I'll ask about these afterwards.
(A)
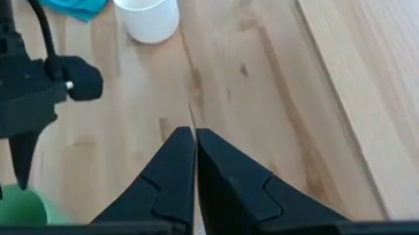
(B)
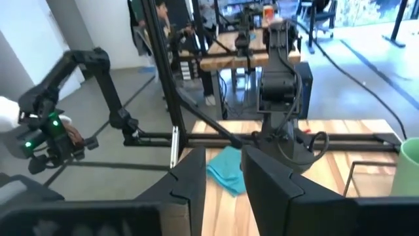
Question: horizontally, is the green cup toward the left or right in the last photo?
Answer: Right.

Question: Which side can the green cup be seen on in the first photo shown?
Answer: Left.

